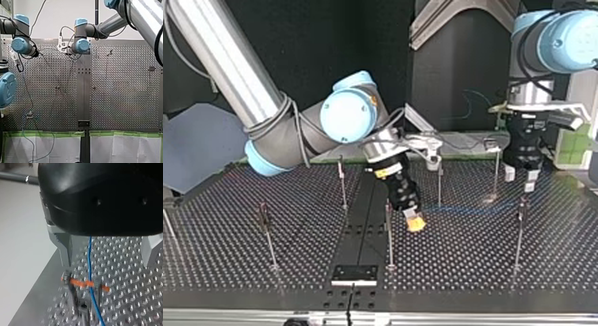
What depth would a depth sensor at the camera report for the point at <35, 189> (metres)? Reply in plain English.
=> 2.0 m from the camera.
From the camera, how far is the point at <38, 215> (metres)? Reply in plain English.
=> About 1.7 m from the camera.
depth of the point at <56, 282>
Report lengths in metres. Reply in plain English.
=> About 0.4 m from the camera.
Given the point at <15, 223> and the point at <129, 248>, return the one farther from the camera. Reply in plain English.
=> I'd go with the point at <15, 223>.
